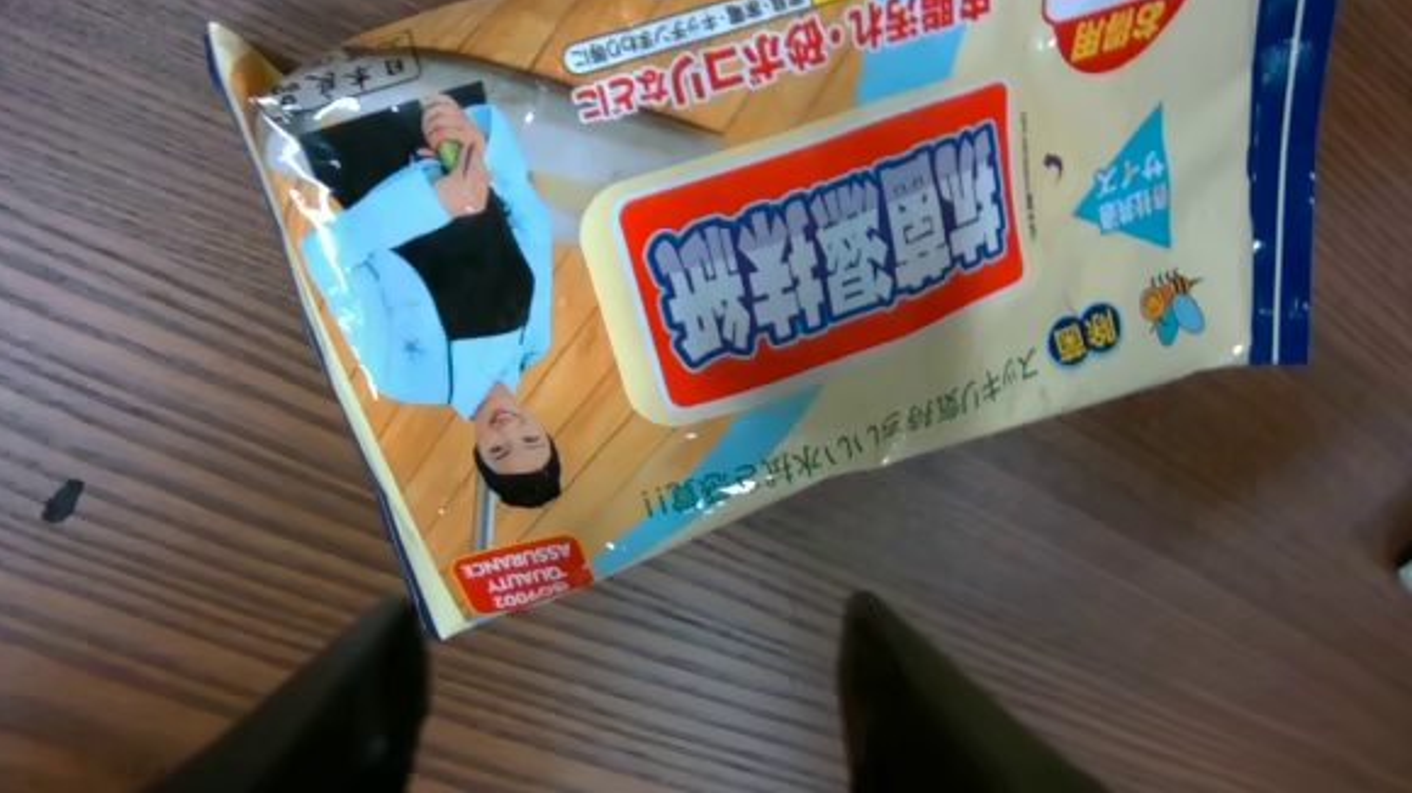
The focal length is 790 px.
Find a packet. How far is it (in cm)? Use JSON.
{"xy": [782, 200], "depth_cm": 14.8}
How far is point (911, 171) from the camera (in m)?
0.154
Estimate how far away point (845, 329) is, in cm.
15.9
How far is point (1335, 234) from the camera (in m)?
0.213
